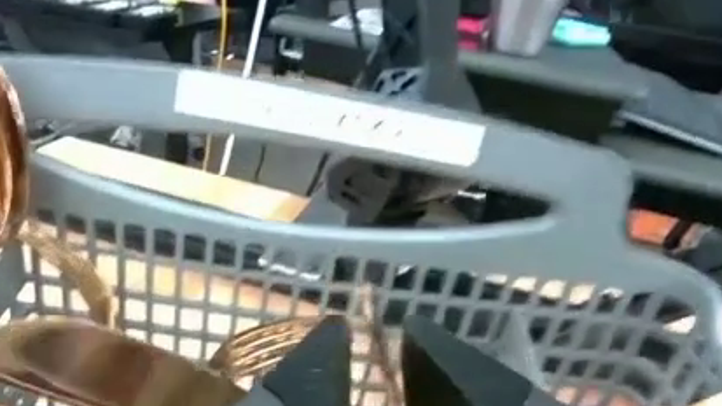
lens-to-point at [200, 21] distance (mm): 2226
depth offset the point at [436, 72] relative to the point at [436, 387] (mm): 279
less depth (the point at [450, 14] vs the point at [443, 345]): point at [443, 345]
viewer distance to the point at [432, 370] (mm): 82
the point at [450, 14] ↔ the point at [436, 387] distance (mm): 322
distance between the point at [436, 72] and the point at [432, 370] (mm): 298
depth at the point at [478, 382] (mm): 75
